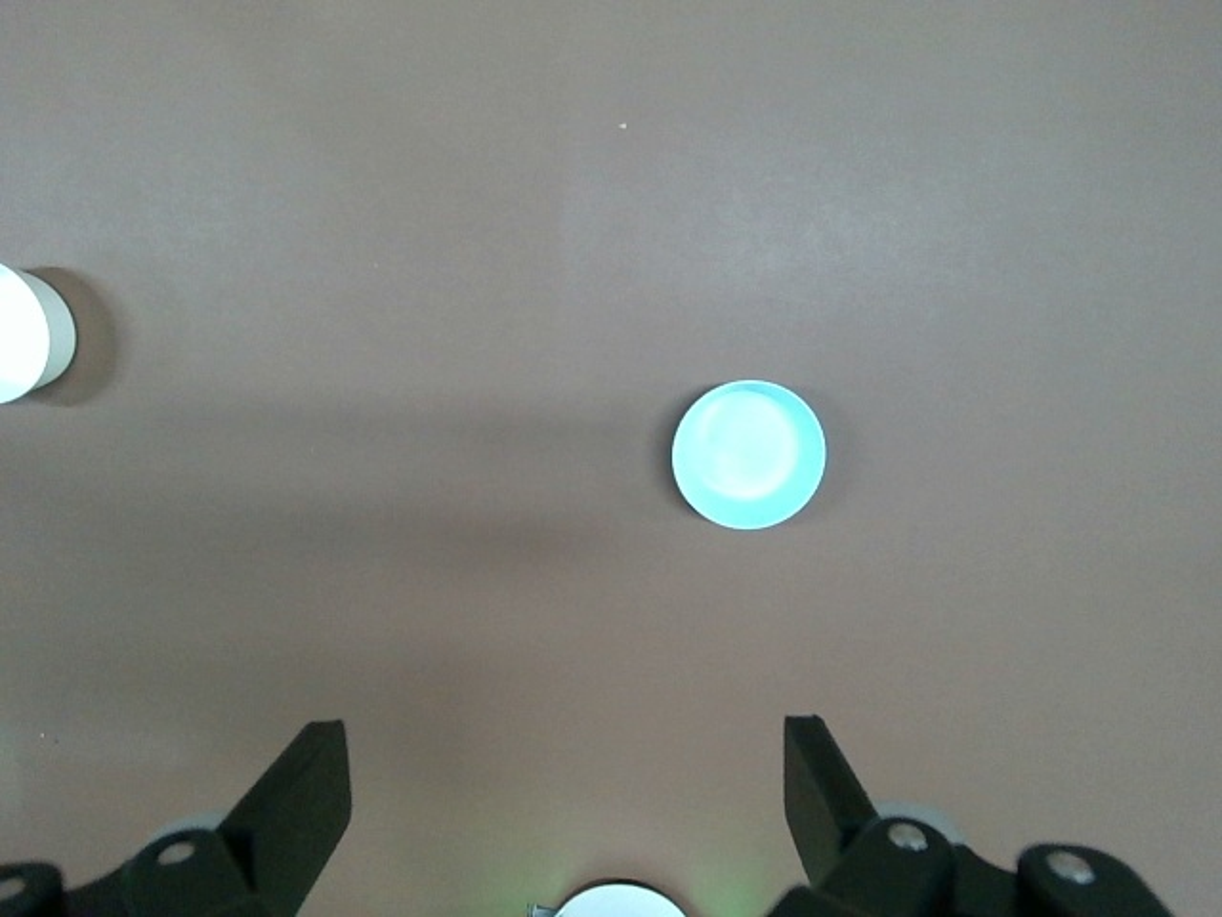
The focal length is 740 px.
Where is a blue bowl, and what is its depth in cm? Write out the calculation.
Location: (749, 457)
Edge pixels: (673, 454), (825, 454)
Apparent span = 825 - 673 = 152 px
Actual span ≈ 12.2 cm
Distance = focal length × actual span / apparent span = 740 × 12.2 / 152 = 59.4 cm
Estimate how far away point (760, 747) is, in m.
0.685
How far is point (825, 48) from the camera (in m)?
0.560
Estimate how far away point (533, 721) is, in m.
0.695
